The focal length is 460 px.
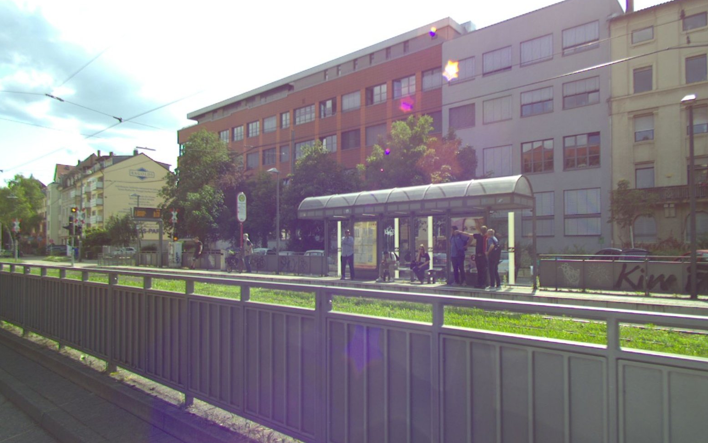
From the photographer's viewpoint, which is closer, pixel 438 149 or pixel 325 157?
pixel 438 149

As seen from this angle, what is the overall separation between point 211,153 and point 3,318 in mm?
43848

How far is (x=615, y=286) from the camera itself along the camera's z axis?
38.2ft

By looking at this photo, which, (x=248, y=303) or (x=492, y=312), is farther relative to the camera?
(x=248, y=303)

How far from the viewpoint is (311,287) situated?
50.4ft

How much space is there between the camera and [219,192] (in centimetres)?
3991

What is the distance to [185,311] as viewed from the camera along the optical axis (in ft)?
34.9

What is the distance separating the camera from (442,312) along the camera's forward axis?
1020 centimetres

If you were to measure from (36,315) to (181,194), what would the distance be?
42671mm

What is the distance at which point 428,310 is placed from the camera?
10890 millimetres

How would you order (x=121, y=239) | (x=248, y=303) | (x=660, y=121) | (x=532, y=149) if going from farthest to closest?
1. (x=121, y=239)
2. (x=532, y=149)
3. (x=660, y=121)
4. (x=248, y=303)

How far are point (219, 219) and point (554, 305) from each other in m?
32.0

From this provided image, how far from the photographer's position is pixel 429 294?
486 inches

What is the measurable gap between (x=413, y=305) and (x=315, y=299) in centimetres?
320

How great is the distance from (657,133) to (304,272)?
28250 mm

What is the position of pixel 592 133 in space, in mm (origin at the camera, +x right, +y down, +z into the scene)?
(18576, -6624, 35855)

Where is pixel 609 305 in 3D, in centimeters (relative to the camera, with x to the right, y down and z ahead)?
(533, 171, 951)

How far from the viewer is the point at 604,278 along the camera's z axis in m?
11.8

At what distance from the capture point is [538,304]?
10.5 metres

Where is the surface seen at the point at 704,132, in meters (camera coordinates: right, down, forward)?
(23.41, -5.73, 30.86)

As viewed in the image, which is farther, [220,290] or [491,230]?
[220,290]

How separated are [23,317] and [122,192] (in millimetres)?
82014

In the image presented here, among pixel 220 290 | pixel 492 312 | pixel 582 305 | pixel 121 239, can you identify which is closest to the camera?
pixel 582 305
